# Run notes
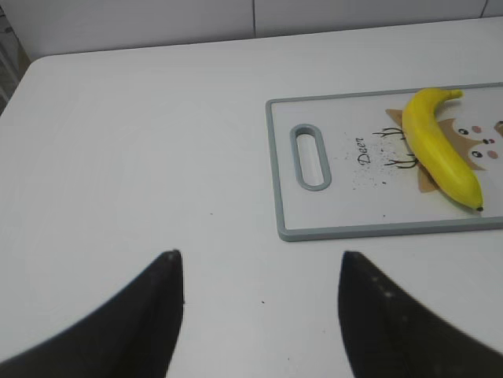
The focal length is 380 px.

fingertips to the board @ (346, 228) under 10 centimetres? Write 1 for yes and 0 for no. 0
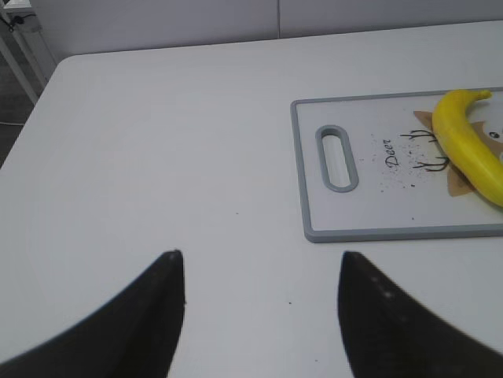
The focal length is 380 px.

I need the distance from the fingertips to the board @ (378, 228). 30.6 centimetres
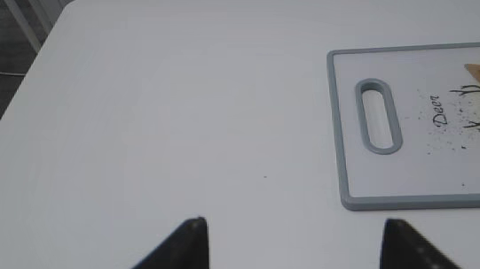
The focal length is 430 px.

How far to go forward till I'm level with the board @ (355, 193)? 26.0 centimetres
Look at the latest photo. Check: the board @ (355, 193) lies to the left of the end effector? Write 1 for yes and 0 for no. 0
